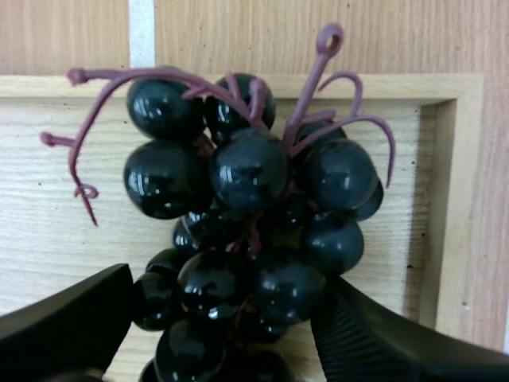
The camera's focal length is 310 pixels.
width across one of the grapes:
0.7 inches.
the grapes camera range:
2.8 inches.
